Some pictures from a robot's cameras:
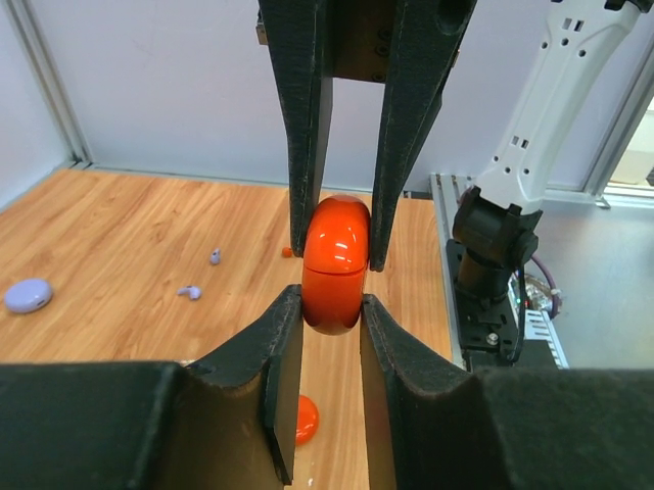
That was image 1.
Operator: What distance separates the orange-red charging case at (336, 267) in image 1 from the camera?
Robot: About 12.1 centimeters.
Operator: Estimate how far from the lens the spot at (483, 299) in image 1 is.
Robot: About 50.3 centimeters.
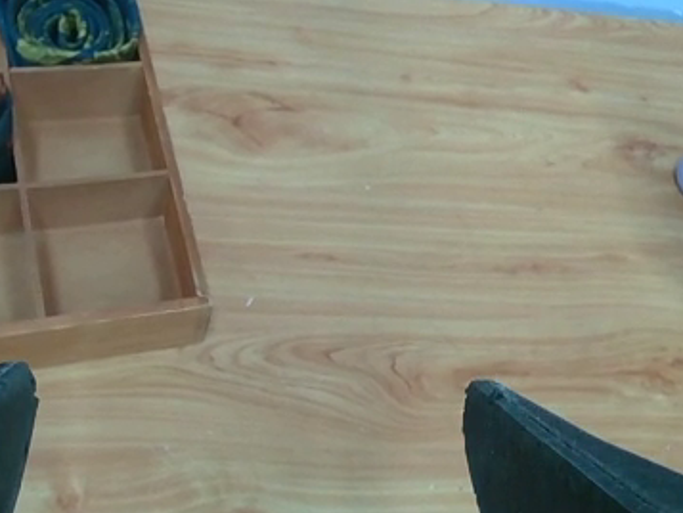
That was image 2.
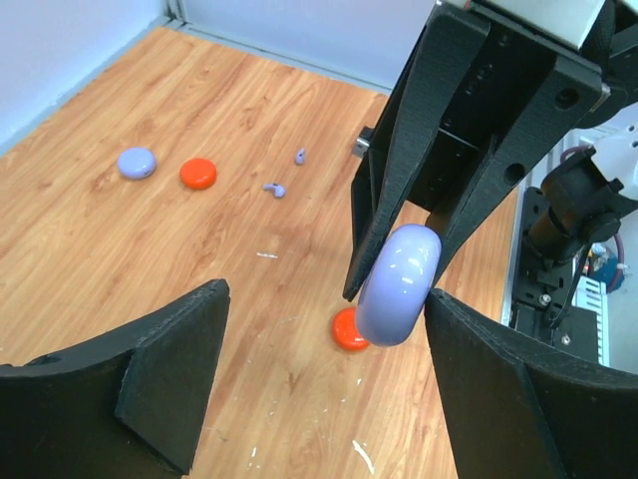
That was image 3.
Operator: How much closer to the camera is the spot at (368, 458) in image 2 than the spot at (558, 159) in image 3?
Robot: 21.7 centimeters.
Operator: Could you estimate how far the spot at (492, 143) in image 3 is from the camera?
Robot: About 16.4 centimeters.
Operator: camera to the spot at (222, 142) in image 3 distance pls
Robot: About 58.9 centimeters.
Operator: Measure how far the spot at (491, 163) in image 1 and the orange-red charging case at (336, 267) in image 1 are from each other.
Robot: About 35.9 centimeters.
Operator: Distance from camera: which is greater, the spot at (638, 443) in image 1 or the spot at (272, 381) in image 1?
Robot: The spot at (272, 381) in image 1.
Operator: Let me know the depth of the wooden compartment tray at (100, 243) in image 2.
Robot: About 43.9 centimeters.
